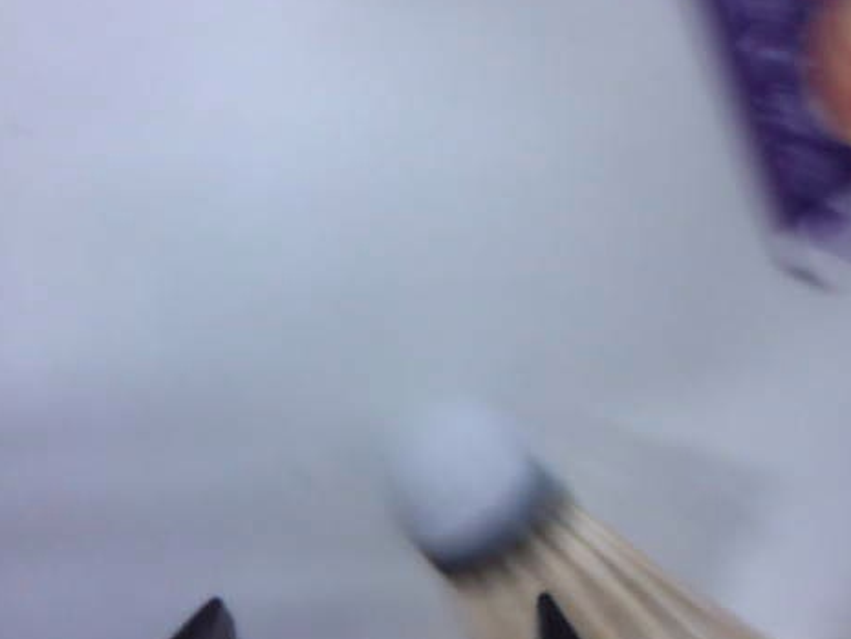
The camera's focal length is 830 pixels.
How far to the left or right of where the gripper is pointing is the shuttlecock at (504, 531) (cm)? 1.5 right
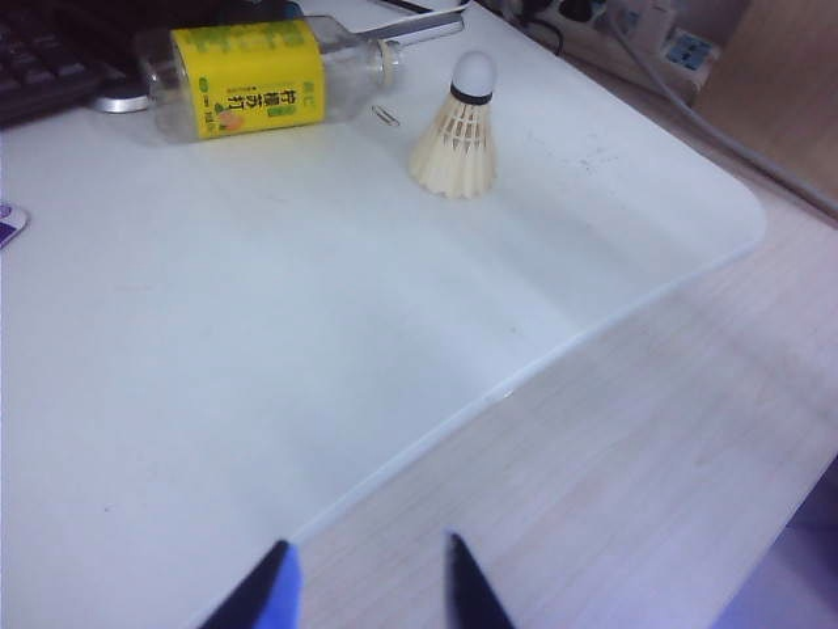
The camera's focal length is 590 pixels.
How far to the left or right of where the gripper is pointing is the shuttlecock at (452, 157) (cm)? 2.0 right
